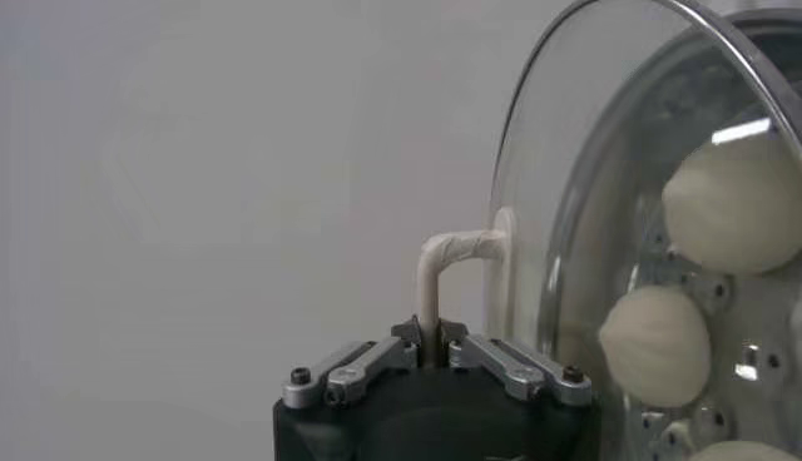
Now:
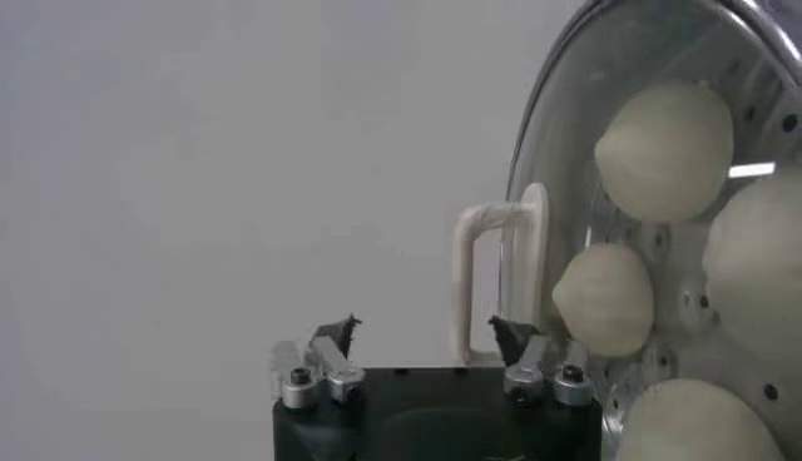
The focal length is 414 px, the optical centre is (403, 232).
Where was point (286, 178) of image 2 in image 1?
[318, 187]
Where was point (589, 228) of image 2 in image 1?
[635, 270]
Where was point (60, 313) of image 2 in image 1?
[83, 302]
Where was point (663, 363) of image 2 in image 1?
[719, 422]
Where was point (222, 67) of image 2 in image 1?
[266, 72]
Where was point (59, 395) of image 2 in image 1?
[72, 384]
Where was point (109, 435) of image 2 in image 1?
[116, 430]
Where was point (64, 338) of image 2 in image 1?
[84, 327]
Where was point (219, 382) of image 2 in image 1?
[232, 387]
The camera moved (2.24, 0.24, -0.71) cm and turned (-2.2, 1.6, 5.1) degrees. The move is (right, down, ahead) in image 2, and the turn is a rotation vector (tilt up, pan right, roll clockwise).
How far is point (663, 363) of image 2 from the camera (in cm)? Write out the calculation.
Match in image 1: (719, 422)
Lens distortion: small
Without the rotation = (719, 422) rotated by (2.2, -1.6, -5.1) degrees = (711, 372)
Disparity in x = 711 - 663 = 48 px
Pixels from centre = 711 - 403 = 308 px
Depth = (focal length * move right - pixels from centre * move ahead) / disparity = (414 * 2.24 - 308 * (-0.71)) / 48 = (927.36 - (-218.68)) / 48 = 1146.04 / 48 = 23.9 cm
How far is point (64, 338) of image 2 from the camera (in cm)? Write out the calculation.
Match in image 1: (84, 327)
Lens distortion: small
Without the rotation = (84, 327) rotated by (2.2, -1.6, -5.1) degrees = (78, 341)
Disparity in x = 78 - 64 = 14 px
Pixels from centre = 78 - 403 = -325 px
Depth = (focal length * move right - pixels from centre * move ahead) / disparity = (414 * 2.24 - (-325) * (-0.71)) / 14 = (927.36 - 230.75) / 14 = 696.61 / 14 = 49.8 cm
